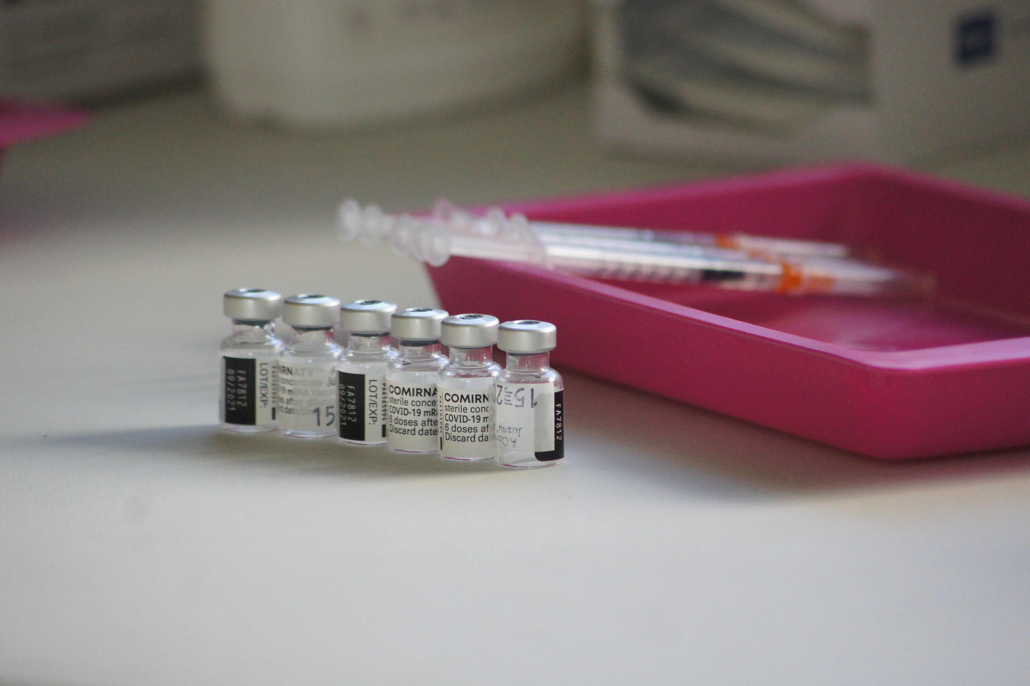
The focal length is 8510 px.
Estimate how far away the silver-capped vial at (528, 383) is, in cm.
200.1
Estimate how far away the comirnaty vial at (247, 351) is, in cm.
204.9
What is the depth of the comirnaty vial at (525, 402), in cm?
200.1
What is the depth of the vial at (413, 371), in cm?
202.1
